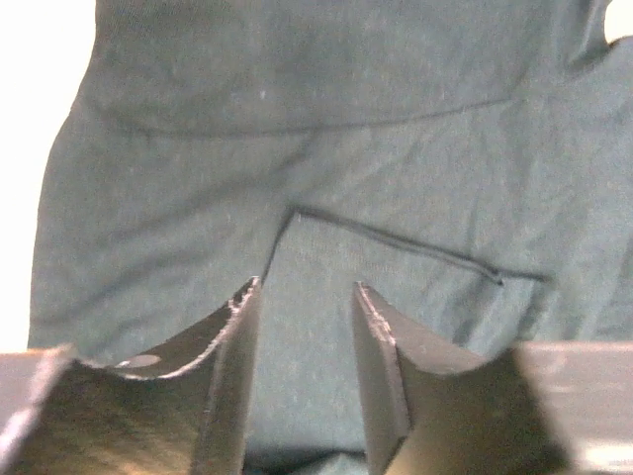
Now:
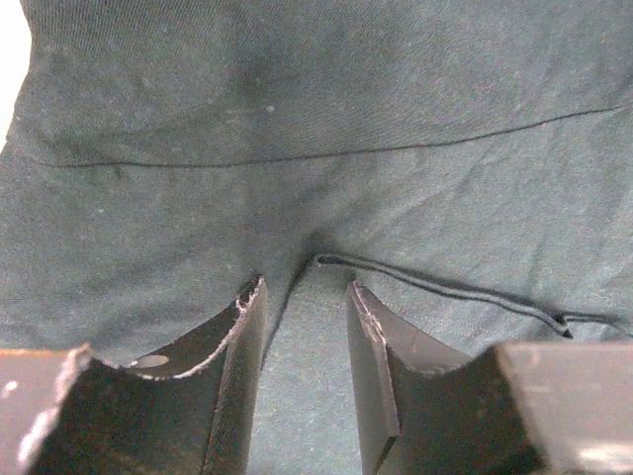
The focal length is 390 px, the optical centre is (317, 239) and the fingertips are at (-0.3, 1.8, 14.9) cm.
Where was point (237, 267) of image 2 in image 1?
[235, 219]
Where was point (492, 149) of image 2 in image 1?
[427, 129]
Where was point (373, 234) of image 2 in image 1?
[341, 195]
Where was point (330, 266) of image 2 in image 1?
[308, 221]
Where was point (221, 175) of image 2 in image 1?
[225, 144]
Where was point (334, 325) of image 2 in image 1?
[313, 274]
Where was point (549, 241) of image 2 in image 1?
[480, 207]
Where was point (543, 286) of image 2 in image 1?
[479, 245]
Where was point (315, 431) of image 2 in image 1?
[297, 380]
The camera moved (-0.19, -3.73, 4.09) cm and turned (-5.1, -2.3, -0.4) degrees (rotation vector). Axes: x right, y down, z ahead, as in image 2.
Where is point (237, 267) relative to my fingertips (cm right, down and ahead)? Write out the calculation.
Same point in image 1: (235, 219)
Lens distortion: small
Corrected for the turn = (235, 219) rotated by (5.1, 2.3, 0.4) degrees = (251, 184)
Disparity in y = 184 - 267 = -83 px
Pixels from centre = 184 - 239 = -55 px
Depth = (focal length * move down - pixels from centre * move ahead) / disparity = (390 * (-3.73) - (-55) * 4.09) / (-83) = (-1454.7 - (-224.95)) / (-83) = -1229.75 / (-83) = 14.8 cm
Right of the camera = (x - centre x) * depth / focal length = (237 - 317) * 14.8 / 390 = -3.0 cm
Down from the camera = (y - centre y) * depth / focal length = (267 - 239) * 14.8 / 390 = 1.1 cm
Offset = (right, down, depth) - fingertips = (-3.0, 1.1, 14.8) - (-0.3, 1.8, 14.9) = (-2.7, -0.7, -0.1) cm
Would closing now pinch that exact spot? maybe
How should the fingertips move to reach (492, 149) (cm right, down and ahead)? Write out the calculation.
Same point in image 1: (427, 129)
Lens distortion: small
Corrected for the turn = (427, 129) rotated by (5.1, 2.3, 0.4) degrees = (449, 90)
Disparity in y = 90 - 149 = -59 px
Pixels from centre = 90 - 239 = -149 px
Depth = (focal length * move down - pixels from centre * move ahead) / disparity = (390 * (-3.73) - (-149) * 4.09) / (-59) = (-1454.7 - (-609.41)) / (-59) = -845.29 / (-59) = 14.3 cm
Right of the camera = (x - centre x) * depth / focal length = (492 - 317) * 14.3 / 390 = 6.4 cm
Down from the camera = (y - centre y) * depth / focal length = (149 - 239) * 14.3 / 390 = -3.3 cm
Offset = (right, down, depth) - fingertips = (6.4, -3.3, 14.3) - (-0.3, 1.8, 14.9) = (6.7, -5.1, -0.6) cm
Would closing now pinch that exact spot? no
